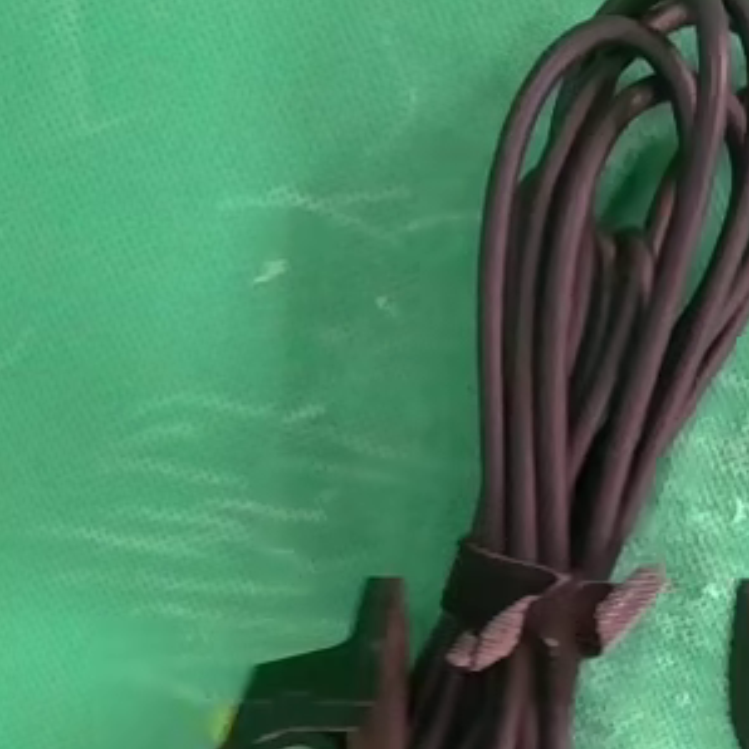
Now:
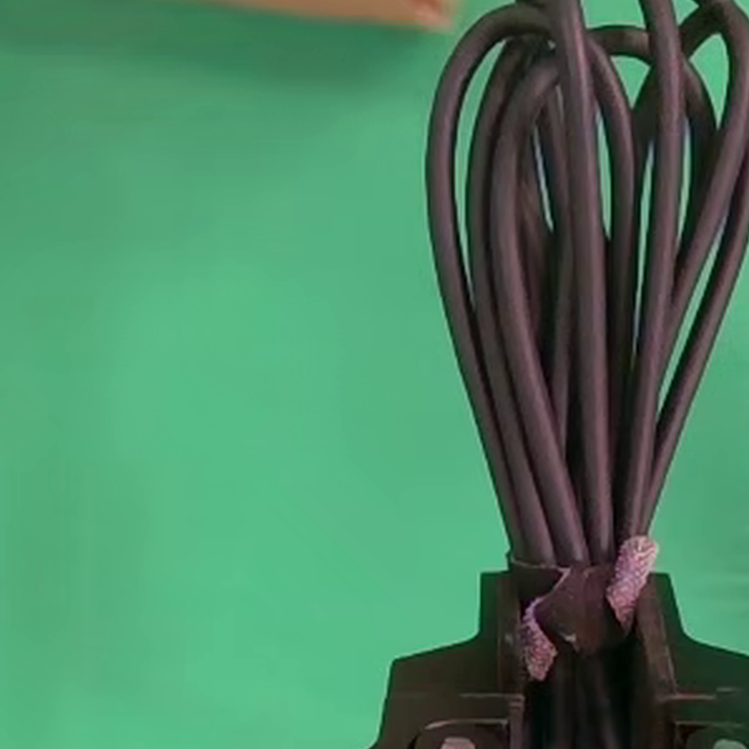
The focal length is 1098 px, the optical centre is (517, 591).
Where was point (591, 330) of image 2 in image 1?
moved
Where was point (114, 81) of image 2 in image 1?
out of view
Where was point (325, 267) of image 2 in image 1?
out of view
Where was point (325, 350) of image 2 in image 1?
out of view
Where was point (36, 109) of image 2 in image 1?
out of view
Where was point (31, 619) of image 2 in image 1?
out of view
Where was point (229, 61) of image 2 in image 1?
out of view
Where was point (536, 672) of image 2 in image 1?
on the gripper
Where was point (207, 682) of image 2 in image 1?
out of view
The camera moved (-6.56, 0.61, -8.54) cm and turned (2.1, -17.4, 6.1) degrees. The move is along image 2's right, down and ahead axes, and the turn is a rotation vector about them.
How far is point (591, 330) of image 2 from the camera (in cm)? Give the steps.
In image 1: it moved, so can't triangulate
Depth ≈ 14.3 cm
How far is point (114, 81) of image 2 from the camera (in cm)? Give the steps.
In image 1: out of view, so can't triangulate
Depth ≈ 28.7 cm
